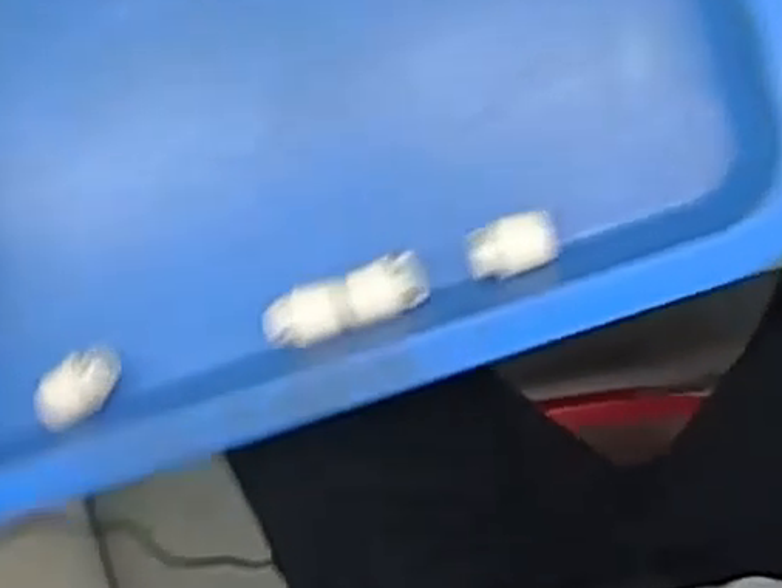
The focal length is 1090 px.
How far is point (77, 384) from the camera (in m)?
0.404
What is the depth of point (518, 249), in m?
0.381
